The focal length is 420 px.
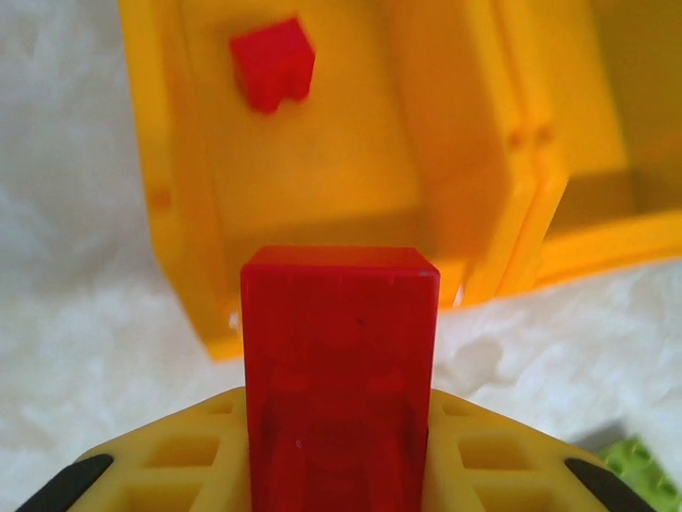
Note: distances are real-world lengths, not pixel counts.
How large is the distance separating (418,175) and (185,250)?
0.415ft

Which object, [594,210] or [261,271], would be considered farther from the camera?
[594,210]

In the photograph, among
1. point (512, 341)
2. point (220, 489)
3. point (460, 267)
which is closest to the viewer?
point (220, 489)

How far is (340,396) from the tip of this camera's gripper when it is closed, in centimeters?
3.1

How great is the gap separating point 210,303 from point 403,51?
0.143m

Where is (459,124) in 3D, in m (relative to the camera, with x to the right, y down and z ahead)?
(0.047, -0.051, 0.157)

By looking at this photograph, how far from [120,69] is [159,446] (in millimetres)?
194

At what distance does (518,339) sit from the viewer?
21.4cm

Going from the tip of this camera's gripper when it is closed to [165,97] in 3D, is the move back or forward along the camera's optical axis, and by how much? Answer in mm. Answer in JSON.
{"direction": "forward", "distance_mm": 31}

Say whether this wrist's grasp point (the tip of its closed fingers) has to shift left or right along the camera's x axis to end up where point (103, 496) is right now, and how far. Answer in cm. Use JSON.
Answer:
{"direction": "left", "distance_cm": 3.1}

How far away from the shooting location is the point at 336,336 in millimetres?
63

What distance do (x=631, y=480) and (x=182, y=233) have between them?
0.231 m

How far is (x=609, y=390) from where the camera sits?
0.715 ft

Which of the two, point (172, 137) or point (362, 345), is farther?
point (172, 137)

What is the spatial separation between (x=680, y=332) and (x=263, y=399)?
0.845 feet

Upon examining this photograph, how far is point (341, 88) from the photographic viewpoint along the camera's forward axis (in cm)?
21.0

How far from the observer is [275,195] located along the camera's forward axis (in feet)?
0.661

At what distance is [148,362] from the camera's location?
19.0cm

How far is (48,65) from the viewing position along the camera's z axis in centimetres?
19.5

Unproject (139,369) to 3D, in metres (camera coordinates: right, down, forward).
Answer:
(-0.088, 0.050, 0.189)

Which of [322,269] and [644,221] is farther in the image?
[644,221]

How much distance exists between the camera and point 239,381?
195mm

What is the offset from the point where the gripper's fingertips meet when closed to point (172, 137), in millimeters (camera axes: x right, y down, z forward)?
(-49, -71, 32)

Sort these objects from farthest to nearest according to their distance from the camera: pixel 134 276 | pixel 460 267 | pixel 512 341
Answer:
1. pixel 512 341
2. pixel 134 276
3. pixel 460 267

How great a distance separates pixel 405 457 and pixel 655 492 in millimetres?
209

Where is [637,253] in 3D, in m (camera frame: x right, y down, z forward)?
(0.138, -0.003, 0.188)

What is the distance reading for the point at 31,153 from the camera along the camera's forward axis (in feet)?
0.625
